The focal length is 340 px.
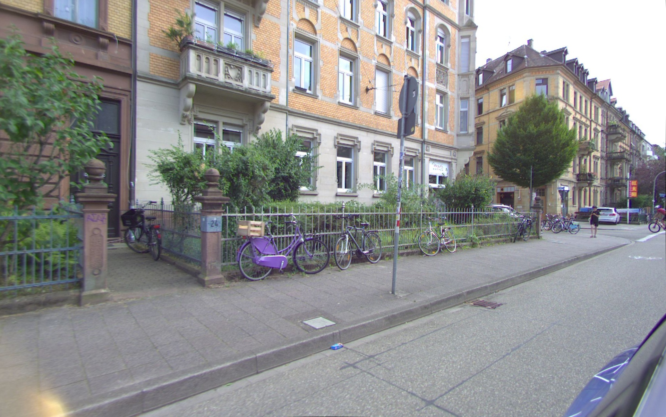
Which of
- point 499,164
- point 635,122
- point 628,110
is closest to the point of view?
point 499,164

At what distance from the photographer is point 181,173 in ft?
25.7

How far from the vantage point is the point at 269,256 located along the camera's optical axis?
241 inches

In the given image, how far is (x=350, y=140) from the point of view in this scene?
636 inches

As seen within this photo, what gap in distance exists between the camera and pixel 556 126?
71.6 feet

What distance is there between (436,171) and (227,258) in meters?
17.2

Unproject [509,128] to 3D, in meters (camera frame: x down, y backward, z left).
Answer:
(-5.20, -24.59, -12.89)

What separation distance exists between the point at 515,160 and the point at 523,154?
0.65 m

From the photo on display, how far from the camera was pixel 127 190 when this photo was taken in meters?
10.2

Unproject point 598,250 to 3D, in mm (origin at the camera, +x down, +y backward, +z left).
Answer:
(1517, -11832, -9285)

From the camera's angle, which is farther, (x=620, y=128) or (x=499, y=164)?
(x=620, y=128)

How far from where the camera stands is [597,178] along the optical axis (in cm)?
4083

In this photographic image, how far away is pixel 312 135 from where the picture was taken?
583 inches

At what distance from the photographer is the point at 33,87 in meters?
4.83

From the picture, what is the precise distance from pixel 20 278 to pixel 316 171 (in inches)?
428

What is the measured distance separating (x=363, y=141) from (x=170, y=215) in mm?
10997

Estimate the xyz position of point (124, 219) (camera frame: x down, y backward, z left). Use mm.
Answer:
(321, -7902, 4691)

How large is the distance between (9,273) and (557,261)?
38.3 feet

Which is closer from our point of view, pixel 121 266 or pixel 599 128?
pixel 121 266

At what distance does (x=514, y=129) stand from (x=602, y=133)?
33.1 m

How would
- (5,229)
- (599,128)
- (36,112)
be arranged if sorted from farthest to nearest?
(599,128) → (5,229) → (36,112)

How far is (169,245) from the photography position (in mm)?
7532

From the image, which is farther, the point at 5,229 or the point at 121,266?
the point at 121,266
